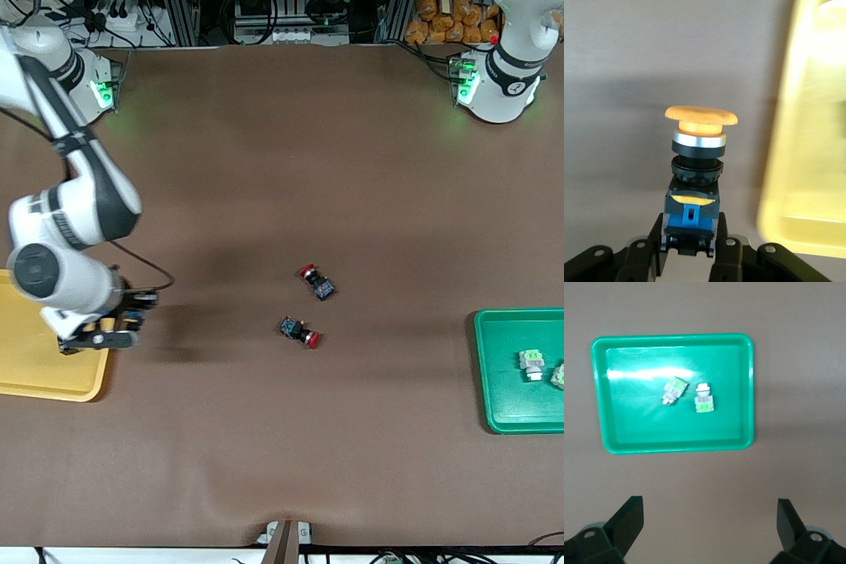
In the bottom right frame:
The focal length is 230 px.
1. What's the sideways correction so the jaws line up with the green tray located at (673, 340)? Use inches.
It comes to 3.9 inches to the left.
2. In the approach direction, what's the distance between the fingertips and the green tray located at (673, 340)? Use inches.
Roughly 13.0 inches.
